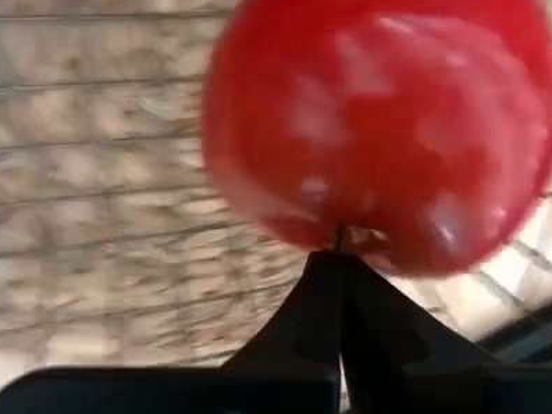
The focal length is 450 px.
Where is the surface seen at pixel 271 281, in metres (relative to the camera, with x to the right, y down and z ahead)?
(-0.002, 0.043, 0.267)

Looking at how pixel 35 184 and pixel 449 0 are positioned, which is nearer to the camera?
pixel 449 0

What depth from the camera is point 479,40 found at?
0.08m

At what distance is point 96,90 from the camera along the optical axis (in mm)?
192

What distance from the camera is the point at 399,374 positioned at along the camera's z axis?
2.39 inches

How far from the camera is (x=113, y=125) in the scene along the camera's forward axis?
0.20 metres

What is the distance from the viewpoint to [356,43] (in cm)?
8.5

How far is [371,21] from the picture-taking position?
84 mm

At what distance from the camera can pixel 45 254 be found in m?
0.22

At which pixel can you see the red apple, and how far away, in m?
(378,99), 0.087 m

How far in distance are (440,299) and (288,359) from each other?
29.8cm

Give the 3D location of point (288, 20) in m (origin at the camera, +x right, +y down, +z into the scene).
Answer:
(0.003, -0.038, 0.090)

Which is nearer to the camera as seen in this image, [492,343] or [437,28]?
[437,28]

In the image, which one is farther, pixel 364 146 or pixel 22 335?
pixel 22 335

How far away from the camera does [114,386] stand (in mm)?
36

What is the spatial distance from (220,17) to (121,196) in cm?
9.4

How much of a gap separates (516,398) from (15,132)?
0.680 feet

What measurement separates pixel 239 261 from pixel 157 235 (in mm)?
48
